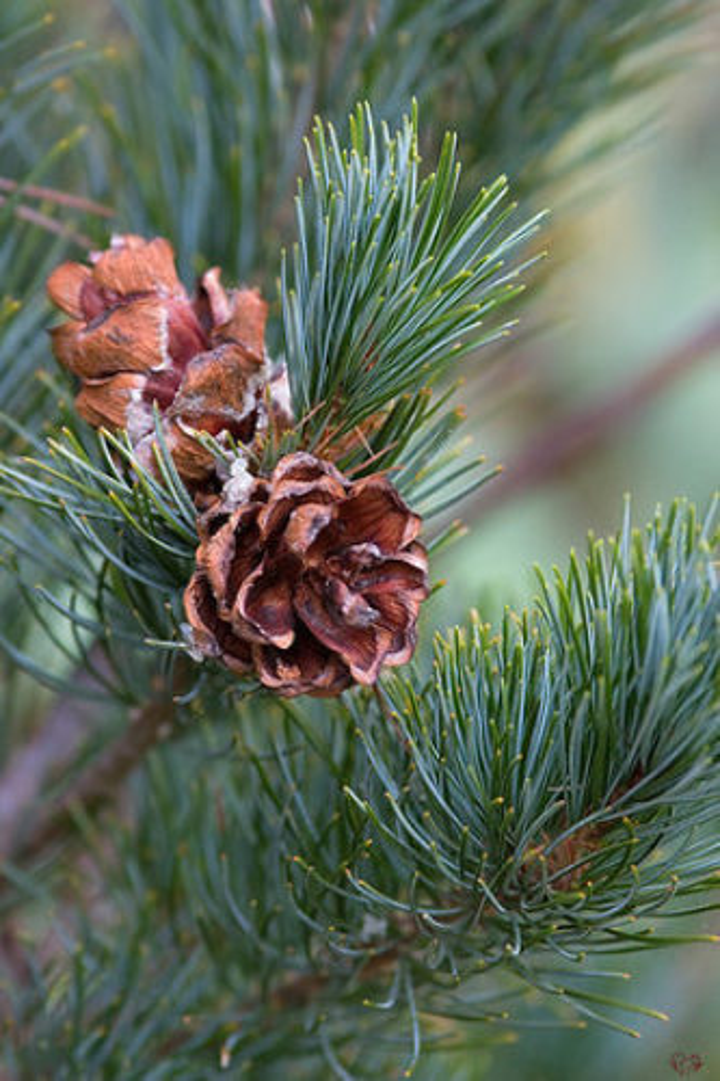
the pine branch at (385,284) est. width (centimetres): 4.5
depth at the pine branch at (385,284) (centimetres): 36.5
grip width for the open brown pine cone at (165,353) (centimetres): 5.3
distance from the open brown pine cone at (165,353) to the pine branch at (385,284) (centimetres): 4.9
